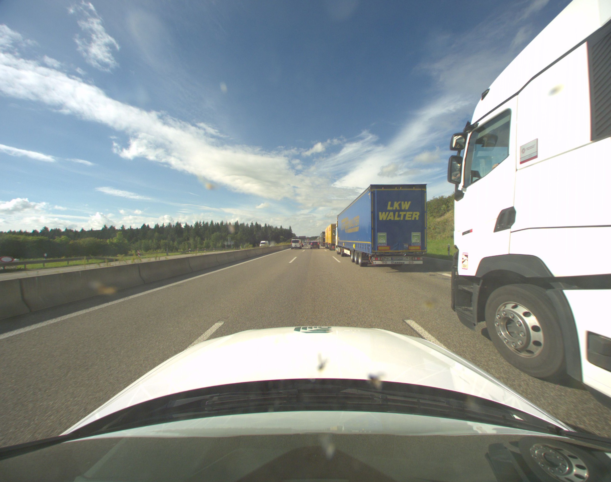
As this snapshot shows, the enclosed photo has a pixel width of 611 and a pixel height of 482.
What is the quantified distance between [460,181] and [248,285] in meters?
6.81

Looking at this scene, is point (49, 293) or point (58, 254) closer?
point (49, 293)

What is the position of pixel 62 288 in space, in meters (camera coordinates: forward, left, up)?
(6.18, 6.68, -1.31)

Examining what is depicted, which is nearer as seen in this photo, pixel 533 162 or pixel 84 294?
pixel 533 162

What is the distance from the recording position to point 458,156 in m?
3.51

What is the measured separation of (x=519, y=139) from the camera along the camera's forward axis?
255 cm

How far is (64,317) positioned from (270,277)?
611cm

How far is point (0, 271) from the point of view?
1838 centimetres

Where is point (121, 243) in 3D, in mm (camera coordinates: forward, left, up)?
(44084, 36230, -732)

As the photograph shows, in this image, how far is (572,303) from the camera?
6.53 ft

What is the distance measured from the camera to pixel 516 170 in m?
2.58

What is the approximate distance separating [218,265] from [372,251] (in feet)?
35.0

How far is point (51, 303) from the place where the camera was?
5774mm

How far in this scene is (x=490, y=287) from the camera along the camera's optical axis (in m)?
3.19

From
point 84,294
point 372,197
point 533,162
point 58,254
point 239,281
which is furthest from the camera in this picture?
point 58,254

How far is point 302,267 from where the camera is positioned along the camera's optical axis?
43.7 feet

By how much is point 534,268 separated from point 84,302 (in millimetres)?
9586

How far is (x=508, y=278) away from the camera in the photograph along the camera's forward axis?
330cm

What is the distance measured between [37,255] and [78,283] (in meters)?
45.5

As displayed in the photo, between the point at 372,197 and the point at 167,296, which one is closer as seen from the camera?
the point at 167,296

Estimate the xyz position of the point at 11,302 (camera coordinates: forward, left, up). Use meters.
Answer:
(5.11, 6.67, -1.38)

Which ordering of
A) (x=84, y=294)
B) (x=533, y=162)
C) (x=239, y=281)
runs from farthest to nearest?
(x=239, y=281) > (x=84, y=294) > (x=533, y=162)

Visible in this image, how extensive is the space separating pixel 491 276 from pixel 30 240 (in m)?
56.1
